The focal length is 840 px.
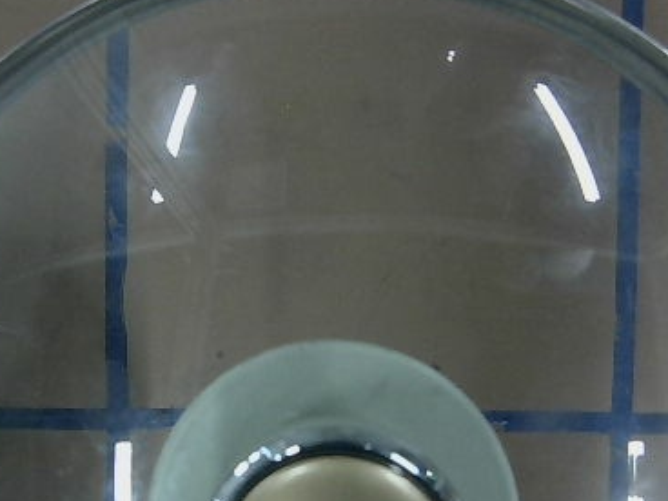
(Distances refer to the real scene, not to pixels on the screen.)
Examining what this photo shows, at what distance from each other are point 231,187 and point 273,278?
48 millimetres

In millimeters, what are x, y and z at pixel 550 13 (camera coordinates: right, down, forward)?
(47, -51, 192)

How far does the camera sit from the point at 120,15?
0.18 m

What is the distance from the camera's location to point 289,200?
373 mm

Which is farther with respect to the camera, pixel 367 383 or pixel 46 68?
pixel 46 68

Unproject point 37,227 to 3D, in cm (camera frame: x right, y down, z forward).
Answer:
(-11.7, -0.9, 32.6)

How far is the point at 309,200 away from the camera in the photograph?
37.5cm

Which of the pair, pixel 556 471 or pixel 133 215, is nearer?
pixel 133 215

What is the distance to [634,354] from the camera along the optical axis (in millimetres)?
402

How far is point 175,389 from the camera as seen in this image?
1.248 feet

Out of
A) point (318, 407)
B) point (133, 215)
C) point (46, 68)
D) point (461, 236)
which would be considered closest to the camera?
point (318, 407)

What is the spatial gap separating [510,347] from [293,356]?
256 millimetres

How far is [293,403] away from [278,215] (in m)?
0.22

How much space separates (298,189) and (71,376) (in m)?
0.13

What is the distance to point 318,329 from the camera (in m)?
0.39

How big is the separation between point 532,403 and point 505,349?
0.093 ft

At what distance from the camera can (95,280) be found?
1.236 feet

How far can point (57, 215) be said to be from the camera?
0.33 m

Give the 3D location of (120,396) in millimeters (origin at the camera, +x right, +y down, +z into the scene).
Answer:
(-97, 67, 377)

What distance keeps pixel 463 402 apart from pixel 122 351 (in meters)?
0.25

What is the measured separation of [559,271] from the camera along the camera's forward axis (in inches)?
15.72

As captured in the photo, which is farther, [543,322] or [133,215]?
[543,322]

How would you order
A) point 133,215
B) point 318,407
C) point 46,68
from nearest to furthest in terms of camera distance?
point 318,407 < point 46,68 < point 133,215
